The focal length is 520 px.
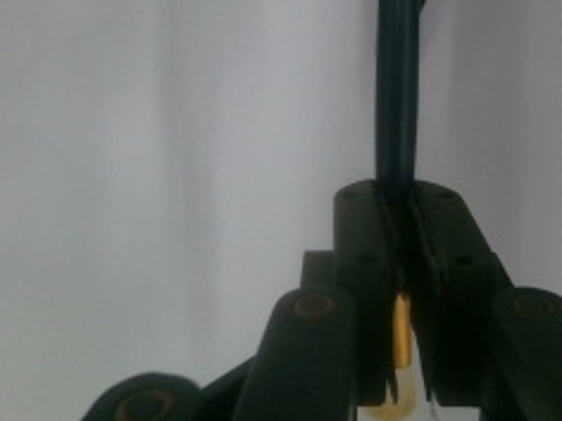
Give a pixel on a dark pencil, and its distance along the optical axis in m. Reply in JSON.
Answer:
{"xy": [398, 51], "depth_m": 0.079}

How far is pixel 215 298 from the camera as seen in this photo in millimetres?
188

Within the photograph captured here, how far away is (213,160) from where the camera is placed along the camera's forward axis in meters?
0.182

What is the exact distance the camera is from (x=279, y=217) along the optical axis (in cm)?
18.5

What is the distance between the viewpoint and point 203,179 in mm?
183

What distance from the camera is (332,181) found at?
0.183 metres

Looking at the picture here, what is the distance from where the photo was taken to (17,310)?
18.9 centimetres

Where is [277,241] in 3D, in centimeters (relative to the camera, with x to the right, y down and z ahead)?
(-0.1, 1.1, 18.6)

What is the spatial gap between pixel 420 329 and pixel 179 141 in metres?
0.124

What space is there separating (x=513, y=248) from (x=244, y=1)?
13.2 centimetres

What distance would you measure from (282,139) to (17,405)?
0.428 ft

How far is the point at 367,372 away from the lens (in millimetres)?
76

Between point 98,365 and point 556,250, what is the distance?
0.172 m

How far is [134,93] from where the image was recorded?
0.180 meters

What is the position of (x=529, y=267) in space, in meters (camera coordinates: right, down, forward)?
(0.094, 0.022, 0.187)
